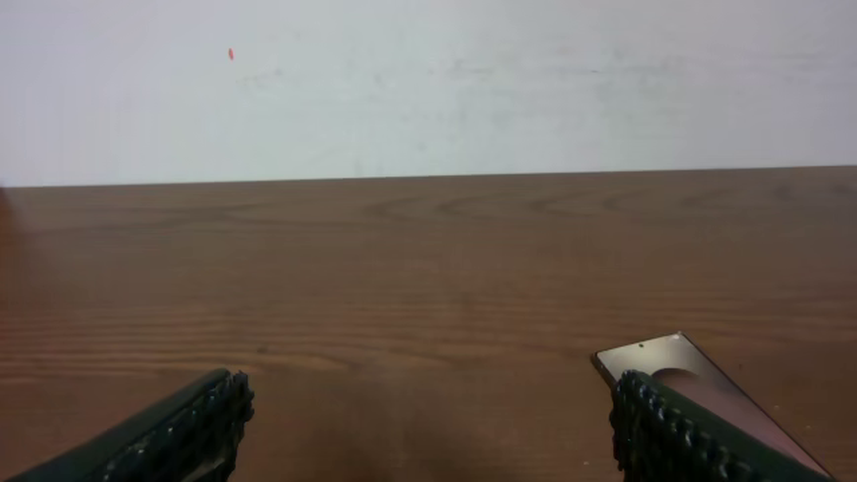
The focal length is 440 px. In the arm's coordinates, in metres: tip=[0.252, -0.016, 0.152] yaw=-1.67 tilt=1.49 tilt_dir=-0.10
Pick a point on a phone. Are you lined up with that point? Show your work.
Phone: pixel (670, 362)
Spot straight below the gripper: below the image
Gap right in the image ≈ 0.171 m
Gap up in the image ≈ 0.158 m
Image right, in the arm's axes = (cos(yaw), sin(yaw)) = (cos(-1.67), sin(-1.67)) = (-0.099, -0.995)
Image up, in the arm's axes = (-sin(yaw), cos(yaw)) = (0.995, -0.099)
Move = gap right * image right + gap up * image up = 0.171 * (-0.099, -0.995) + 0.158 * (0.995, -0.099) = (0.140, -0.186) m
Target = tip + move = (0.252, -0.016) + (0.140, -0.186) = (0.392, -0.202) m
Length of the move = sqrt(0.140^2 + (-0.186)^2) = 0.233 m
Lined up (within 0.02 m)? 0.233 >= 0.02, so no
